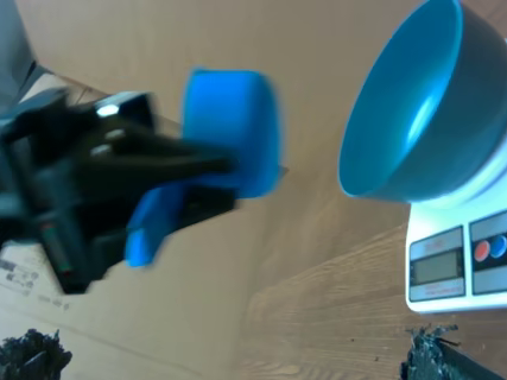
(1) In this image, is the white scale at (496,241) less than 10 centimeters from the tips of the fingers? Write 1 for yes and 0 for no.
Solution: 0
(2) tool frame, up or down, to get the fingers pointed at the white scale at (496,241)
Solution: down
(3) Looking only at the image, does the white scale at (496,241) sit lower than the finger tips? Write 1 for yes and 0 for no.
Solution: 0
